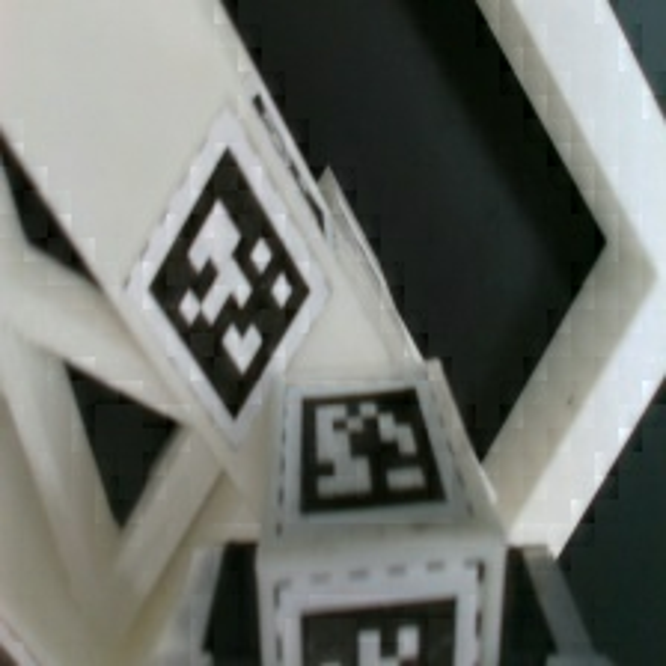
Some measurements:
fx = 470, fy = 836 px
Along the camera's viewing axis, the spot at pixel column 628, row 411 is 17.3cm out.
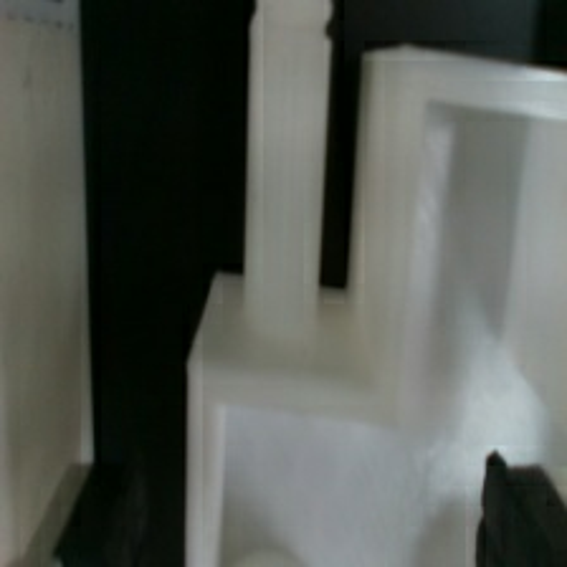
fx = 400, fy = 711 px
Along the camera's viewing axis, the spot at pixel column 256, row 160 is 9.1cm out.
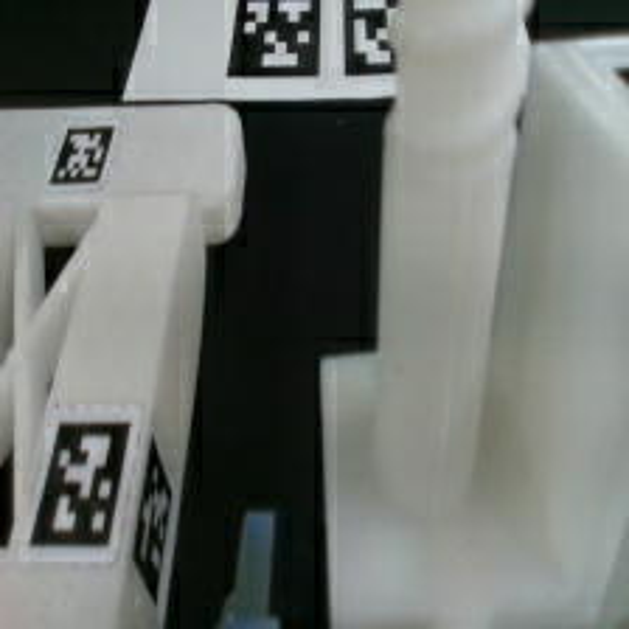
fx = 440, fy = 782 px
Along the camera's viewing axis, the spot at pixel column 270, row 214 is 19.3cm out.
